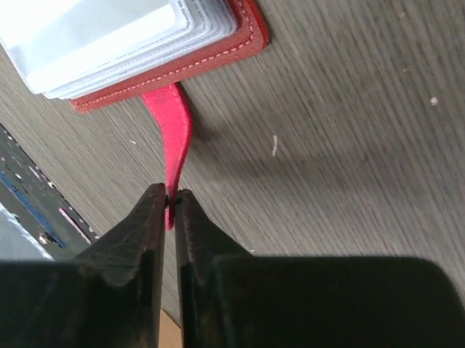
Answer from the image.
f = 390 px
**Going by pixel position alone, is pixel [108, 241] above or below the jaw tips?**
below

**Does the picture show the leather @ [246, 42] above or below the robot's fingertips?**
above

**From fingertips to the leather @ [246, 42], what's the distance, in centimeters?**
6.6

